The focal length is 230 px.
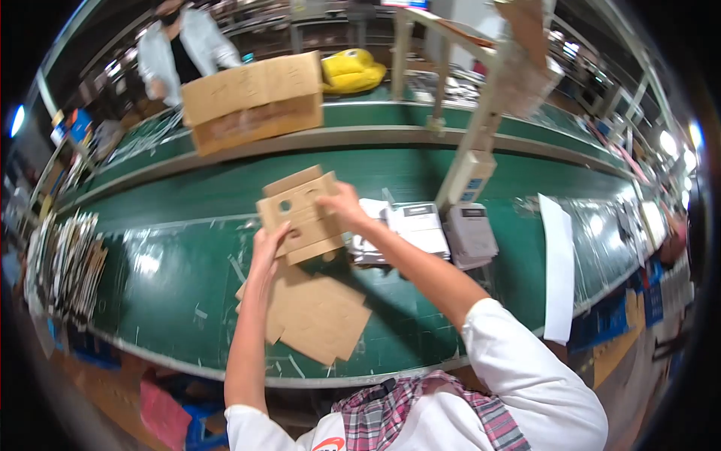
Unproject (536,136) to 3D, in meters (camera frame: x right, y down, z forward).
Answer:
(0.550, -0.281, 0.492)

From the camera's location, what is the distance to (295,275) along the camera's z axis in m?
0.49

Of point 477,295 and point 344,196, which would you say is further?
point 344,196

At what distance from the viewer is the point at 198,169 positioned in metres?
0.59

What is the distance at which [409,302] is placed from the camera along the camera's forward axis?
47.3 cm

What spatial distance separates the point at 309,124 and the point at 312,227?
348 millimetres

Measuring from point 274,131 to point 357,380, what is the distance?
2.137 ft

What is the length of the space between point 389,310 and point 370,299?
48 millimetres

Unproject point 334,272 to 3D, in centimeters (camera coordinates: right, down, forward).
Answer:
(-4.4, 9.3, 50.2)

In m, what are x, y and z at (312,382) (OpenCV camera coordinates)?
(-0.084, 0.310, 0.389)

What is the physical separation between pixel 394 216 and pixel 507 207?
14.81 inches

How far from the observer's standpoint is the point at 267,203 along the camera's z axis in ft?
1.43

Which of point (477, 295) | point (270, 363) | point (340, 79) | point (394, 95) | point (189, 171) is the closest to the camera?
point (477, 295)

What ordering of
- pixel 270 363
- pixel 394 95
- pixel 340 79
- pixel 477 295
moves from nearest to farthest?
1. pixel 477 295
2. pixel 270 363
3. pixel 340 79
4. pixel 394 95

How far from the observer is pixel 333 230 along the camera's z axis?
1.472 ft

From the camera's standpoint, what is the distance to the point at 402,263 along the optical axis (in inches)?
14.00

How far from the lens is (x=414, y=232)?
0.48 metres

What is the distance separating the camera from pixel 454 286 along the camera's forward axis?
315mm

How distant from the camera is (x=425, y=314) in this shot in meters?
0.45

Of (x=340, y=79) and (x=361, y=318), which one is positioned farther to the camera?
(x=340, y=79)

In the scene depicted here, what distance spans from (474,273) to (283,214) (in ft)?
1.51

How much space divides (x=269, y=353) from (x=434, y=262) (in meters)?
0.38

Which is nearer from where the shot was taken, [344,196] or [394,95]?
[344,196]
